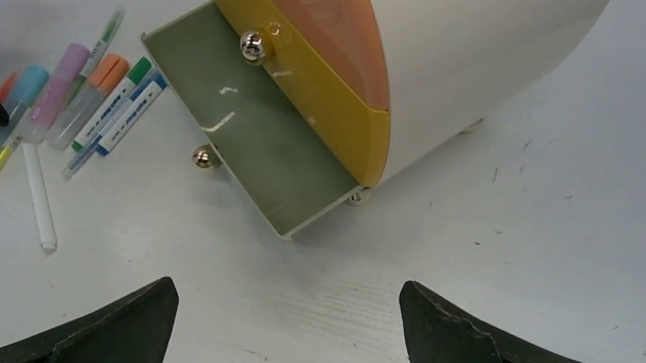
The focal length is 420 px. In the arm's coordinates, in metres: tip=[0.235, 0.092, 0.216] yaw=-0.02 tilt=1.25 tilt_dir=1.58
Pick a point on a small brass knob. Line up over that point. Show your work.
Small brass knob: at (256, 44)
Going straight down, the gripper lands at: (321, 352)
Offset right in the picture ≈ -0.031 m
Offset up in the picture ≈ 0.175 m
Picture right, in the arm's axes = (cos(yaw), sin(yaw)) = (cos(-0.02), sin(-0.02)) = (1.000, -0.020)
Picture up, in the arm's axes = (-sin(yaw), cos(yaw)) = (0.020, 1.000)
Move = offset right * picture right + offset up * picture up = -0.031 * (1.000, -0.020) + 0.175 * (0.020, 1.000) = (-0.028, 0.176) m
Target = tip + move = (0.235, 0.092) + (-0.028, 0.176) = (0.207, 0.268) m
Length of the move = sqrt((-0.028)^2 + 0.176^2) = 0.178 m
Lined up before the move (within 0.02 m)? 0.178 >= 0.02, so no
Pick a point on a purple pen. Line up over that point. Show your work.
Purple pen: at (45, 111)
Going straight down, the gripper lands at: (321, 352)
Offset right in the picture ≈ -0.280 m
Offset up in the picture ≈ 0.238 m
Picture right, in the arm's axes = (cos(yaw), sin(yaw)) = (cos(-0.02), sin(-0.02)) = (1.000, -0.020)
Picture up, in the arm's axes = (-sin(yaw), cos(yaw)) = (0.020, 1.000)
Move = offset right * picture right + offset up * picture up = -0.280 * (1.000, -0.020) + 0.238 * (0.020, 1.000) = (-0.275, 0.244) m
Target = tip + move = (0.235, 0.092) + (-0.275, 0.244) = (-0.040, 0.336) m
Length of the move = sqrt((-0.275)^2 + 0.244^2) = 0.368 m
Lined up before the move (within 0.02 m)? 0.368 >= 0.02, so no
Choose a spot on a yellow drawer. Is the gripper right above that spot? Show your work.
Yellow drawer: at (355, 130)
Going straight down, the gripper lands at: (321, 352)
Offset right in the picture ≈ 0.029 m
Offset up in the picture ≈ 0.106 m
Picture right, in the arm's axes = (cos(yaw), sin(yaw)) = (cos(-0.02), sin(-0.02)) = (1.000, -0.020)
Picture up, in the arm's axes = (-sin(yaw), cos(yaw)) = (0.020, 1.000)
Move = offset right * picture right + offset up * picture up = 0.029 * (1.000, -0.020) + 0.106 * (0.020, 1.000) = (0.031, 0.105) m
Target = tip + move = (0.235, 0.092) + (0.031, 0.105) = (0.266, 0.197) m
Length of the move = sqrt(0.031^2 + 0.105^2) = 0.109 m
Lined up (within 0.02 m)? 0.109 >= 0.02, so no
